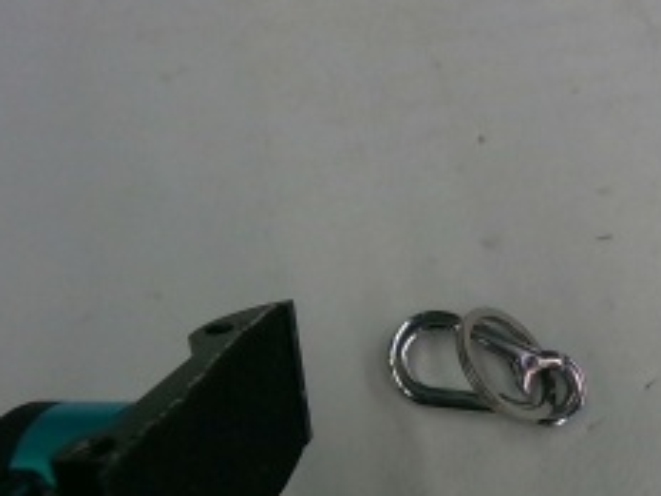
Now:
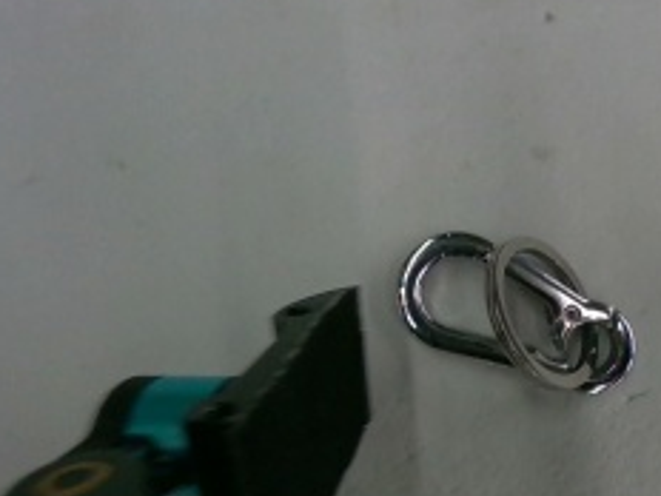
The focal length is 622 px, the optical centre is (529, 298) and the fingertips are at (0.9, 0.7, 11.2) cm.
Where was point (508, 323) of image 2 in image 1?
[480, 376]
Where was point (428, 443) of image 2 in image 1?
[429, 486]
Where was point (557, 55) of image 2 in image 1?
[491, 166]
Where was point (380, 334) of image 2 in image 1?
[378, 401]
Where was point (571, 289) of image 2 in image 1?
[527, 344]
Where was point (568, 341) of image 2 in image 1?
[530, 386]
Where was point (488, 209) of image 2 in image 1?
[452, 290]
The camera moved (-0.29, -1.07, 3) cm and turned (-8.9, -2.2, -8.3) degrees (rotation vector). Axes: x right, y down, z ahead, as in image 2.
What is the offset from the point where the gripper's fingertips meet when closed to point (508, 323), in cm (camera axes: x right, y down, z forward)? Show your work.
Match in image 1: (480, 376)
Lens distortion: small
Without the rotation = (480, 376) rotated by (8.9, 2.2, 8.3) degrees = (500, 273)
Parallax in y = 273 - 323 = -50 px
Pixels from centre = 273 - 298 = -25 px
Depth = (focal length * move down - pixels from centre * move ahead) / parallax = (622 * (-1.07) - (-25) * 3) / (-50) = (-665.54 - (-75)) / (-50) = -590.54 / (-50) = 11.8 cm
Right of the camera = (x - centre x) * depth / focal length = (508 - 529) * 11.8 / 622 = -0.4 cm
Down from the camera = (y - centre y) * depth / focal length = (323 - 298) * 11.8 / 622 = 0.5 cm
Offset = (right, down, depth) - fingertips = (-0.4, 0.5, 11.8) - (0.9, 0.7, 11.2) = (-1.3, -0.2, 0.6) cm
Between the fingers? maybe
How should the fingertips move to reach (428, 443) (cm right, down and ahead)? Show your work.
Match in image 1: (429, 486)
Lens distortion: small
Without the rotation = (429, 486) rotated by (8.9, 2.2, 8.3) degrees = (438, 370)
Parallax in y = 370 - 443 = -73 px
Pixels from centre = 370 - 298 = 72 px
Depth = (focal length * move down - pixels from centre * move ahead) / parallax = (622 * (-1.07) - 72 * 3) / (-73) = (-665.54 - 216) / (-73) = -881.54 / (-73) = 12.1 cm
Right of the camera = (x - centre x) * depth / focal length = (428 - 529) * 12.1 / 622 = -2.0 cm
Down from the camera = (y - centre y) * depth / focal length = (443 - 298) * 12.1 / 622 = 2.8 cm
Offset = (right, down, depth) - fingertips = (-2.0, 2.8, 12.1) - (0.9, 0.7, 11.2) = (-2.9, 2.1, 0.9) cm
Between the fingers? no
